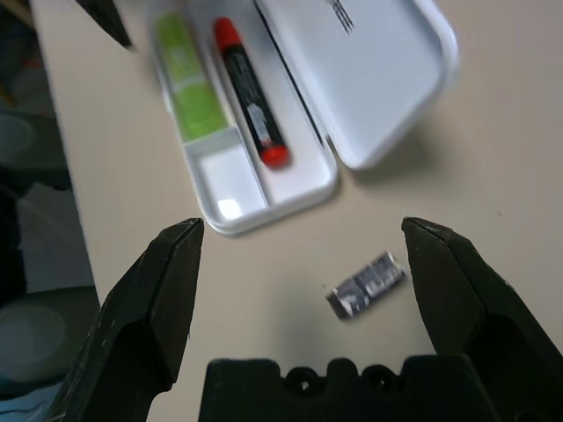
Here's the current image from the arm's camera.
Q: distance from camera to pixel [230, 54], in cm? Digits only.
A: 23.6
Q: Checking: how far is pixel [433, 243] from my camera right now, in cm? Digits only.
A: 10.0
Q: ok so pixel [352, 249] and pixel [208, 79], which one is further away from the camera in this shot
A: pixel [208, 79]
